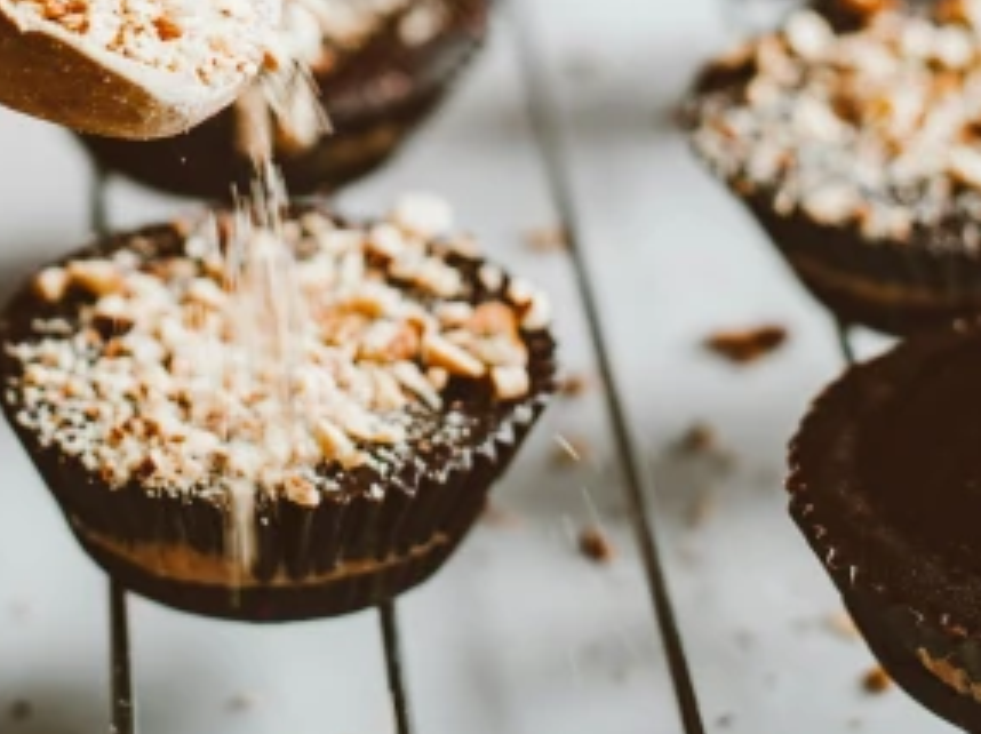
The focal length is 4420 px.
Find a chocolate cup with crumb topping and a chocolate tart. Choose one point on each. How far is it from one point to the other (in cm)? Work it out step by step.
Chocolate cup with crumb topping: at (272, 523), depth ≈ 49.7 cm
Chocolate tart: at (276, 420), depth ≈ 50.9 cm
Offset across the image ≈ 1.0 cm
Depth offset = 50.9 − 49.7 = 1.2 cm
Total distance = √(offset across the image² + depth offset²) = √(1.0² + 1.2²) = 1.6 cm
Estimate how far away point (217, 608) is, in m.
0.510
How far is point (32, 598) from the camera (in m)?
0.528
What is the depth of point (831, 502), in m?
0.497
